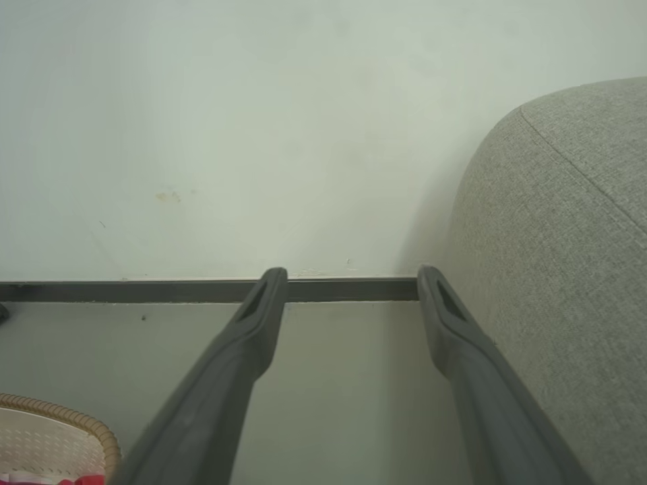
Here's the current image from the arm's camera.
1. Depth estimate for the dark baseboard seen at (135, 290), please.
61.6 cm
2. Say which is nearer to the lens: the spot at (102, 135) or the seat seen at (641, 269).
The seat seen at (641, 269)
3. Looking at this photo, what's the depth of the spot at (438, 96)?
34.5 cm
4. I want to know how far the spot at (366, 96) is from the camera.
36.1 cm
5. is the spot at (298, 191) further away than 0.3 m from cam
Yep
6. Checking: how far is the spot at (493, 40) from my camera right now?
30.5 cm
